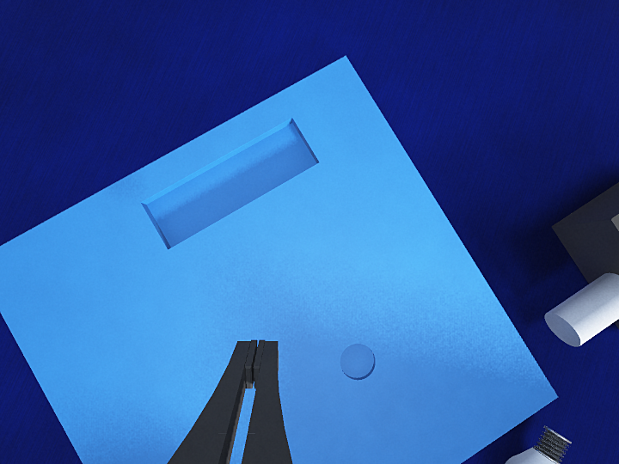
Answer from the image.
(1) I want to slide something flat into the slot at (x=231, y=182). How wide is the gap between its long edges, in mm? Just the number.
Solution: 27
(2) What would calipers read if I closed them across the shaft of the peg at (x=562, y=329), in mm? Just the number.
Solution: 18
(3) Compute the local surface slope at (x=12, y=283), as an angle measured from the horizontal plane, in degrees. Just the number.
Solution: 0
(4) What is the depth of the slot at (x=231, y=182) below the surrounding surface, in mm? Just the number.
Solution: 7
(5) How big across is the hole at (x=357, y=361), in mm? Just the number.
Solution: 17
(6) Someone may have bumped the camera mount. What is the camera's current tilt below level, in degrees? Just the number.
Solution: 85
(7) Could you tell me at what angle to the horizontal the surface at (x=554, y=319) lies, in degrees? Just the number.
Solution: 89
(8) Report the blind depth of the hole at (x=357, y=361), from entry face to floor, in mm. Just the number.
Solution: 3
